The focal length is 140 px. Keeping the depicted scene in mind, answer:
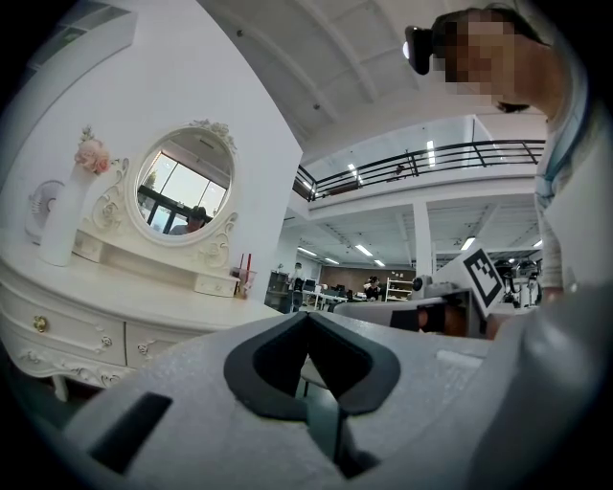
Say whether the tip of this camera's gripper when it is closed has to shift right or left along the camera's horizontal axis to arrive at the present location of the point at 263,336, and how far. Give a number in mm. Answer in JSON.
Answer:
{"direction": "left", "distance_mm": 30}

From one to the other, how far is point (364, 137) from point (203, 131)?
3897mm

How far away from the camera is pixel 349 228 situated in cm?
392.5

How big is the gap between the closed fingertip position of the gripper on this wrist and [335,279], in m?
5.561

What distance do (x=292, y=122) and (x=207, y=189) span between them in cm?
484.9

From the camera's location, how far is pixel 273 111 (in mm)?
940

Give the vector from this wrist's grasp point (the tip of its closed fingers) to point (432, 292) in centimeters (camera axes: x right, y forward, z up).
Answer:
(12.3, 0.8, 0.1)

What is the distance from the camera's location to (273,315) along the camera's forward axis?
1.647 ft

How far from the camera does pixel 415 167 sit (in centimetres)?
227.8

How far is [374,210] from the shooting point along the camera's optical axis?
255.4 cm

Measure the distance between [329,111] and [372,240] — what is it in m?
4.137

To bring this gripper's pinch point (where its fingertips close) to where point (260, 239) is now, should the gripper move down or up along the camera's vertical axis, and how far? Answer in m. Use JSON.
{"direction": "up", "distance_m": 0.068}

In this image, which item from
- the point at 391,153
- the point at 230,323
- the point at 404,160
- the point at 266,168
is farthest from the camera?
the point at 391,153

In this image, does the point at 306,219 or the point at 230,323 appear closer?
the point at 230,323

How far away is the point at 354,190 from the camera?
2875 millimetres

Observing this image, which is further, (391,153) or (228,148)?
(391,153)

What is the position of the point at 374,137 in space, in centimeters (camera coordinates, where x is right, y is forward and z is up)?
(179.2, 311.5, 276.0)

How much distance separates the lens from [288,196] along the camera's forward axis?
108.0 cm

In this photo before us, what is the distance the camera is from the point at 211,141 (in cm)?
62.5

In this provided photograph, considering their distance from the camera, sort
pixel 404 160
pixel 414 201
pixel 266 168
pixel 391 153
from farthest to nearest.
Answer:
pixel 391 153
pixel 404 160
pixel 414 201
pixel 266 168

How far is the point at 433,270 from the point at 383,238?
2.441m

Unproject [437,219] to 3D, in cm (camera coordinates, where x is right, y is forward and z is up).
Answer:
(299.8, 265.2, 51.7)

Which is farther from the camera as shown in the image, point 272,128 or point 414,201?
point 414,201

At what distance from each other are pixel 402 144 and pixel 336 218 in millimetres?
2766

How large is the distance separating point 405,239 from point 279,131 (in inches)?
153.19

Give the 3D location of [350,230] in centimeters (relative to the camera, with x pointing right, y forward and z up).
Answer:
(123.3, 401.8, 34.1)

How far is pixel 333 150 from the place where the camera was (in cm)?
359.5
